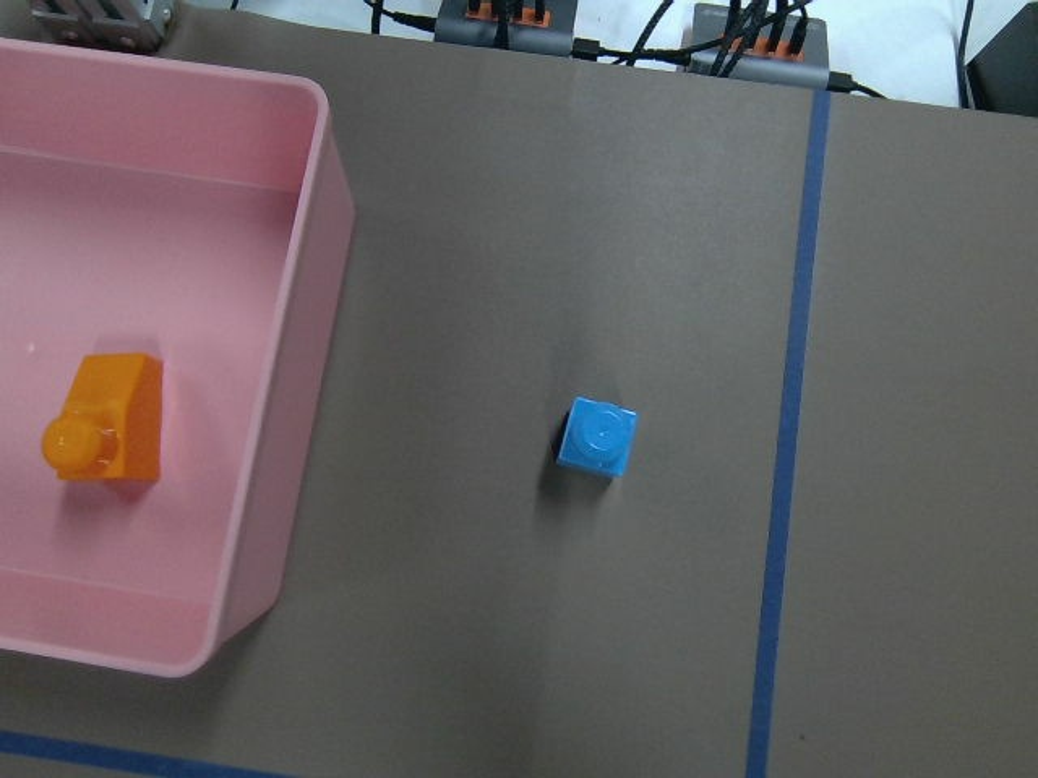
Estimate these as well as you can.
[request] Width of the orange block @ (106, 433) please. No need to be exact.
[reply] approx. 0.05 metres
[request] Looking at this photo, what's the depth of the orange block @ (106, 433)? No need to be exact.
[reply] approx. 0.34 metres
